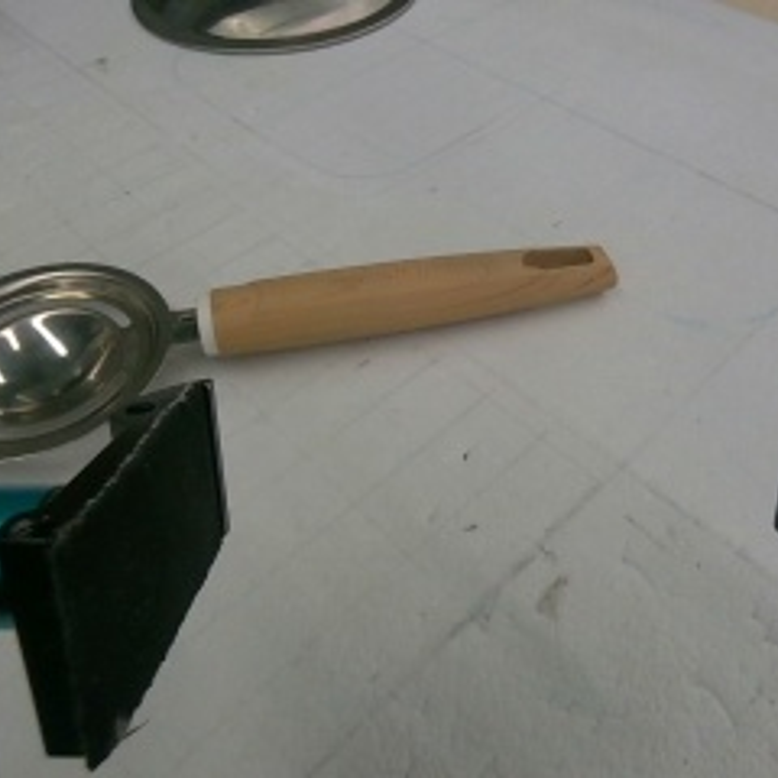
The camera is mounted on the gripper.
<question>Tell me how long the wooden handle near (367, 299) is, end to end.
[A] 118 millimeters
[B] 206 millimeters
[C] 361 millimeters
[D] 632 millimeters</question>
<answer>[A]</answer>
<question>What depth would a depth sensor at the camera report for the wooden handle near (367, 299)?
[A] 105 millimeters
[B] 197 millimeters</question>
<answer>[B]</answer>
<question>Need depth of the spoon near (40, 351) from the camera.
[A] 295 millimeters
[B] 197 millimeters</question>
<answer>[B]</answer>
